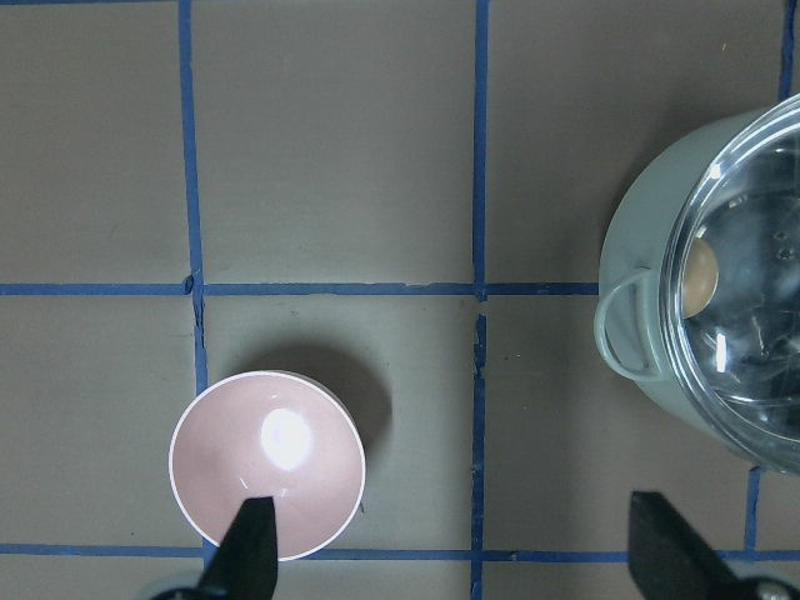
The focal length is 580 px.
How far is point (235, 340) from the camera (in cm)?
49.8
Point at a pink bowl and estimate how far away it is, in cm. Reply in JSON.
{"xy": [266, 465], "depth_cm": 50.1}
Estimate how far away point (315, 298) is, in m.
0.492
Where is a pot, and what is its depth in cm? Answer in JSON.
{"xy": [629, 250], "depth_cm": 40.1}
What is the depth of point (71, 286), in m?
0.494
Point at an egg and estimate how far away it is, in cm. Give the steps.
Pixel: (703, 271)
Edge pixels: (695, 314), (706, 242)
Apparent size = sqrt((706 - 695)^2 + (314 - 242)^2) = 73 px
Real size: about 5.3 cm
Distance = focal length * real size / apparent size = 580 * 5.3 / 73 = 42.1 cm
